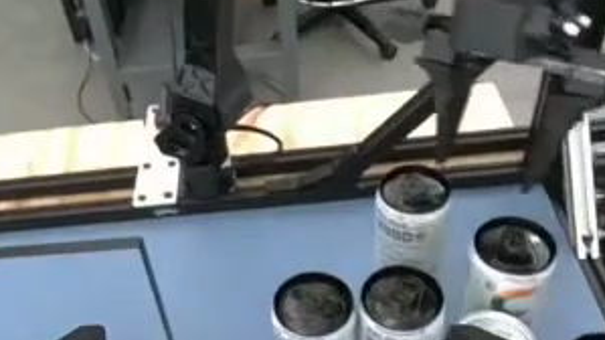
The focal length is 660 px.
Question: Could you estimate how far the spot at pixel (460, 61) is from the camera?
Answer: Its depth is about 46.5 cm.

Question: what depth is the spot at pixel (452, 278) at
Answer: I'd estimate 65.1 cm.

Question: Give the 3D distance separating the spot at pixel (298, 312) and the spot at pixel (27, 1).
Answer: ~307.4 cm

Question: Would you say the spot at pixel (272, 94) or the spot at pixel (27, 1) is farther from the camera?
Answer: The spot at pixel (27, 1), it's more distant.

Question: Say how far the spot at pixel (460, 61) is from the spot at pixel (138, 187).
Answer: Around 41.3 cm, point to point.

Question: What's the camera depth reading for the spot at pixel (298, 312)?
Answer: It's about 43.9 cm away.

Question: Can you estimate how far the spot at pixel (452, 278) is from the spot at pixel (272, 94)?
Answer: Approximately 156.1 cm.

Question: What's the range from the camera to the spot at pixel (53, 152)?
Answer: Roughly 82.7 cm.

